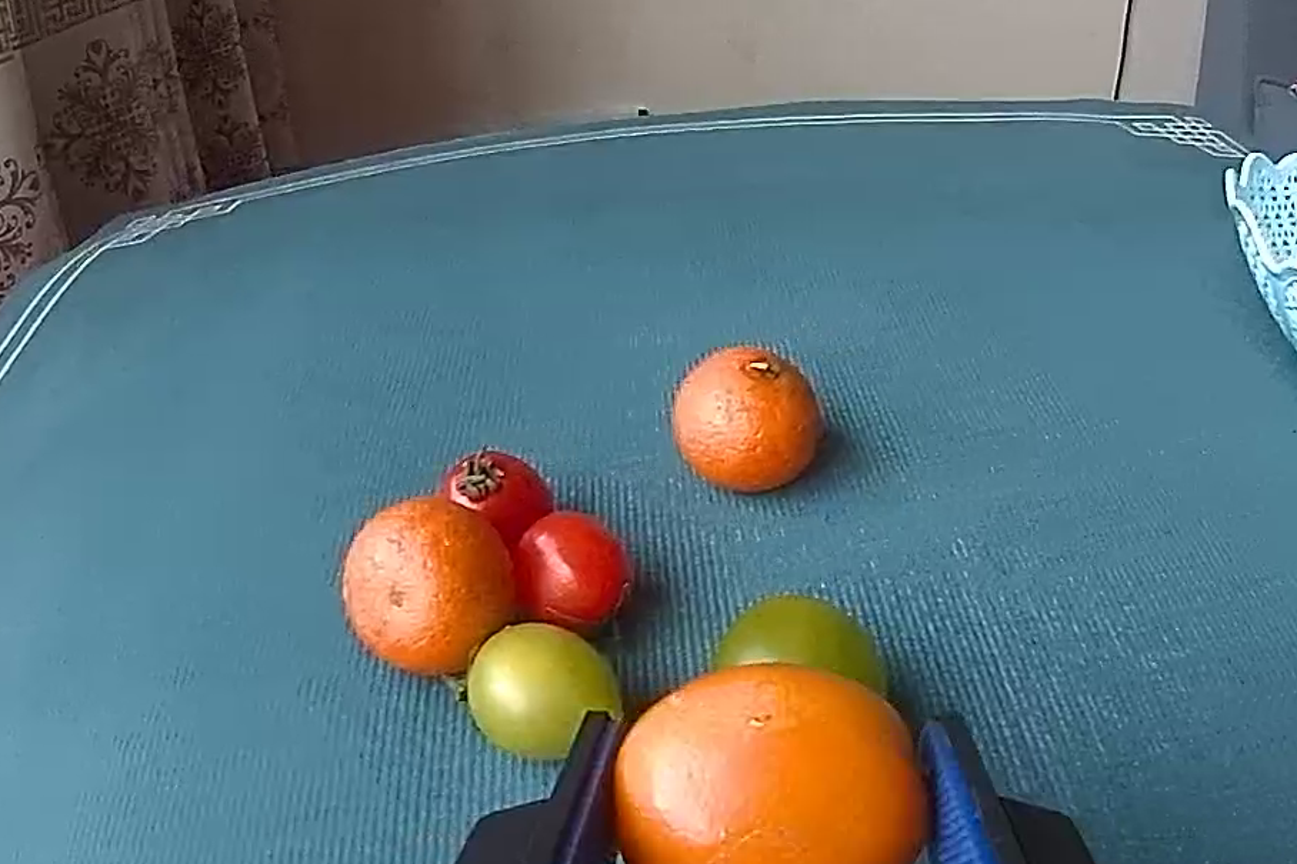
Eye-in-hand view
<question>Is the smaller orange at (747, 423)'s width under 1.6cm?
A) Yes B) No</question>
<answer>B)</answer>
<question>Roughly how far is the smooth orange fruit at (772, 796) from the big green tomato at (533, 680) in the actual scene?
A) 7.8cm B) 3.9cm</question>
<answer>A)</answer>
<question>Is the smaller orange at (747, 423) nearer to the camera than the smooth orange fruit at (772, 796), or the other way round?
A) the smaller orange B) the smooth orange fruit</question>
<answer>B)</answer>
